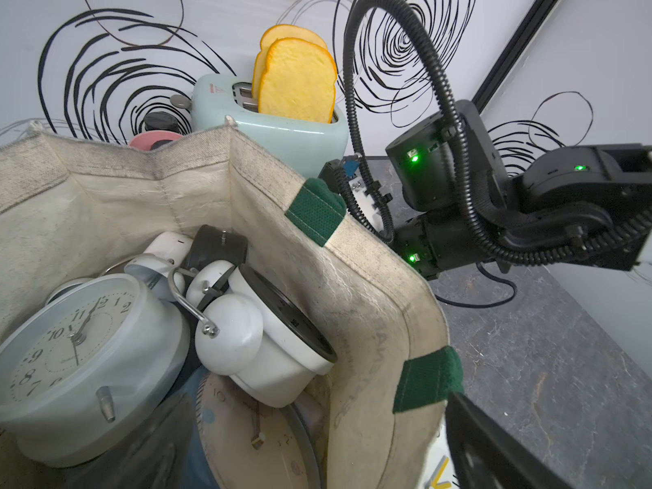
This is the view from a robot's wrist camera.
Prompt: the depth at point (x=533, y=91) in cm?
Response: 67.2

Prompt: Compute the norm of the vector from point (x=450, y=311) to point (x=638, y=111). Measure in cm.
Response: 51.3

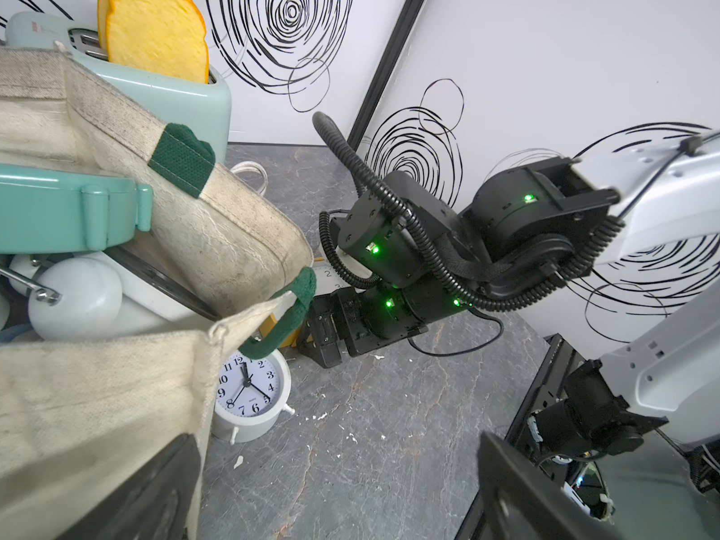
Prompt: the depth at point (x=505, y=31) in cm?
Response: 65.8

Prompt: Compute the norm of the vector from point (x=429, y=339) to point (x=498, y=103). Measure in cm.
Response: 52.4

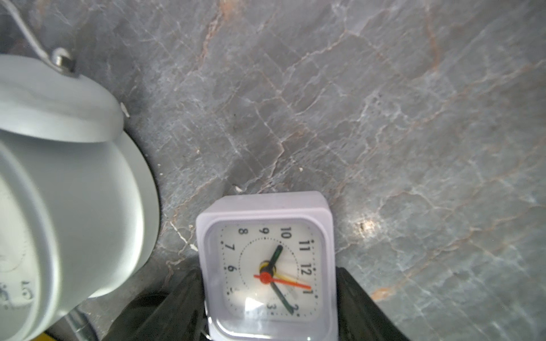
Prompt: the depth at point (x=258, y=147) in cm?
Response: 10.5

Prompt: Compute the norm of the vector from point (x=134, y=32) to point (x=292, y=58). Measure in cm.
Response: 8.9

